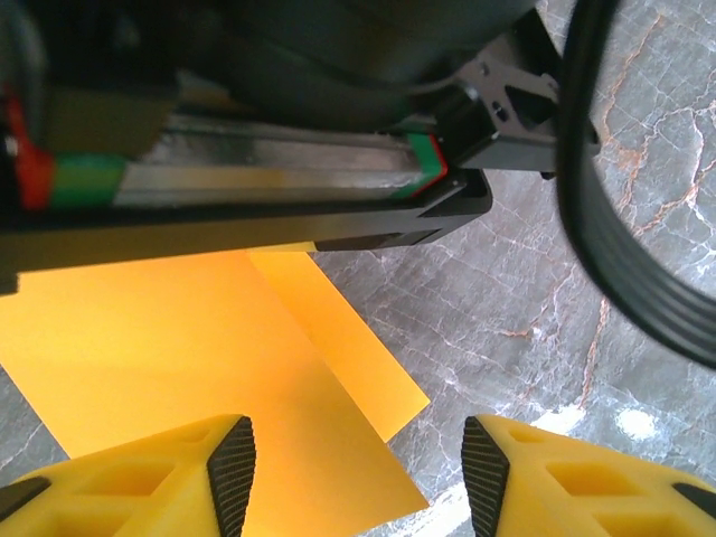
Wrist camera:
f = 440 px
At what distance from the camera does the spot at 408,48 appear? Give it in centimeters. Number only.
3.4
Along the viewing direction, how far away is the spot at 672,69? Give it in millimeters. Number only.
177
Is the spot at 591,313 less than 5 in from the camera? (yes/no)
no
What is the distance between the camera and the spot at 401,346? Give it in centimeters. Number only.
14.9
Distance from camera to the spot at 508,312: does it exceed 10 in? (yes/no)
no
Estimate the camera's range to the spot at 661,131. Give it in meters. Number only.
0.172
